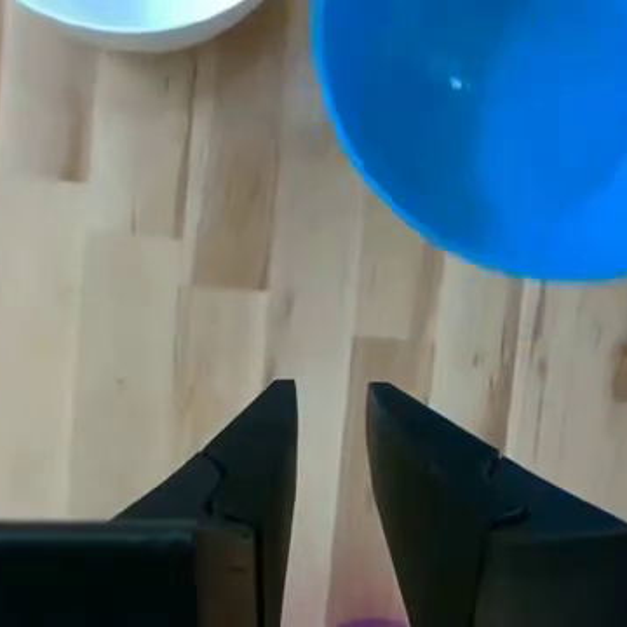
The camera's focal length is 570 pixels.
Pick the blue bowl at (572,131) as your reference: is the white bowl at (143,35) to the left or to the right in the frame?
Left
In the direction the gripper is pointing, would moving 90 millimetres leave the fingertips short of the white bowl at (143,35)? Answer yes or no.
Yes
Which direction on screen, down or up, brings the white bowl at (143,35) to the blue bowl at (572,131)?
Down
Would moving the gripper ahead by 40 millimetres carry its fingertips past the blue bowl at (572,131)? Answer yes or no.
No
